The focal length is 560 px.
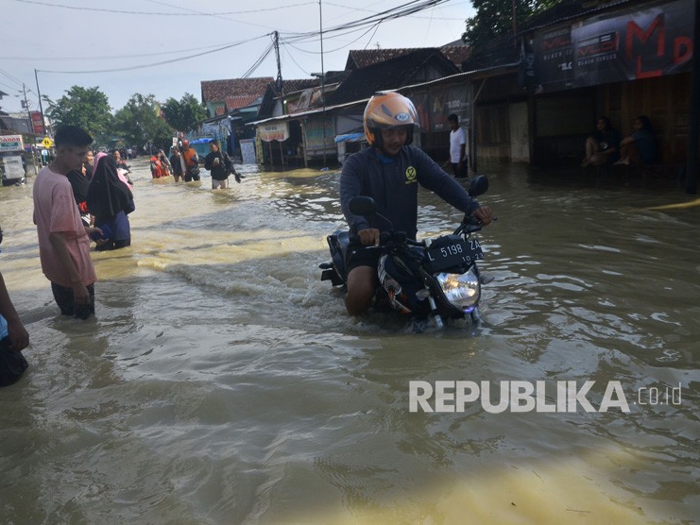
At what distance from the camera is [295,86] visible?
4222 centimetres

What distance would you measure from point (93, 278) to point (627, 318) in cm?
452

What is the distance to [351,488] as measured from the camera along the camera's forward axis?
241cm

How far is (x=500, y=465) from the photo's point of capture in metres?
2.51

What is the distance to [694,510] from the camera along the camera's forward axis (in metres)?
2.14

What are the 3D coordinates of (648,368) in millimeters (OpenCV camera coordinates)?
(1785, 636, 3427)

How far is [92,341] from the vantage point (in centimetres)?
495

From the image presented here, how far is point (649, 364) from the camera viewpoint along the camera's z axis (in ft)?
11.4

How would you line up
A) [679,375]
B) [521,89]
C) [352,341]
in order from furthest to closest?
[521,89]
[352,341]
[679,375]

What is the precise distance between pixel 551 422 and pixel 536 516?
771mm

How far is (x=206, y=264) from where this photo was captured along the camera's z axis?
26.2 ft

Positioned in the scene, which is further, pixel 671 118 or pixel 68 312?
pixel 671 118

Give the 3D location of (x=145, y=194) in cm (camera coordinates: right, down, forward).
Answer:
(-771, -255, 2112)

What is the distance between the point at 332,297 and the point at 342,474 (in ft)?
10.4

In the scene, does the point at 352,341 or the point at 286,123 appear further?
the point at 286,123

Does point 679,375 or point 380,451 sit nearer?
point 380,451

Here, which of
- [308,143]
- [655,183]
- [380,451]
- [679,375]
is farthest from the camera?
[308,143]

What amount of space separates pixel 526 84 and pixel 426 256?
11522mm

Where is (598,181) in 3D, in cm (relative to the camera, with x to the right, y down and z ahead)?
(509, -166, 1172)

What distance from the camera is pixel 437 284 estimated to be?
3749 mm

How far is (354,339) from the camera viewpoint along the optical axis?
4284 mm

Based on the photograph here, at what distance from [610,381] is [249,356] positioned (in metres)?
2.39

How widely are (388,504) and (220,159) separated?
1822 cm
